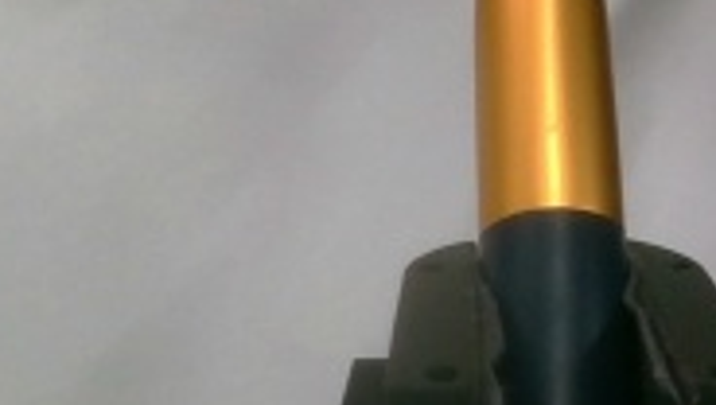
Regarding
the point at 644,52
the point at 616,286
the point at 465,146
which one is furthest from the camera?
the point at 644,52

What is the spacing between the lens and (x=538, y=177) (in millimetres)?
83

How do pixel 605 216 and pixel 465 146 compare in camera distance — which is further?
pixel 465 146

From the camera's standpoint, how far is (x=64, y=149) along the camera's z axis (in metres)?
0.198

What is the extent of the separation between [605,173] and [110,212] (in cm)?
13.1

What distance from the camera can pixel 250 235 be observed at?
189 mm

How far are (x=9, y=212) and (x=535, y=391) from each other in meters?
0.143

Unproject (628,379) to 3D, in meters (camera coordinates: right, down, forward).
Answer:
(0.025, 0.016, 0.074)

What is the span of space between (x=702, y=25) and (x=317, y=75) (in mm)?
127

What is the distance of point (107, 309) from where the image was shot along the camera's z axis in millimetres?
174

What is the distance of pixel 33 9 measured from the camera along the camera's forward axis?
0.736 feet

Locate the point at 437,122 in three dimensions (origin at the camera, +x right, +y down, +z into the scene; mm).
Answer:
(21, -20, 218)

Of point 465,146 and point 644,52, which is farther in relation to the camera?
point 644,52

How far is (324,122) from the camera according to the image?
21.3 cm

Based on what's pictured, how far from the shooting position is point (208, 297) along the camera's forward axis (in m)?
0.178

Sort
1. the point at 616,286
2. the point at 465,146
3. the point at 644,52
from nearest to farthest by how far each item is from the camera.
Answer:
the point at 616,286 < the point at 465,146 < the point at 644,52

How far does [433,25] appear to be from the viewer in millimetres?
241

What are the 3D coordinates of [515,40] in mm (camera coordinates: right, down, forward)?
(18, -18, 93)

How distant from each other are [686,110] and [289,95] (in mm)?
112

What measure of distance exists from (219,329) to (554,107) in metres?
0.106

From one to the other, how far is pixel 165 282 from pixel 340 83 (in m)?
0.073

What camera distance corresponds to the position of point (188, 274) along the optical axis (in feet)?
0.595
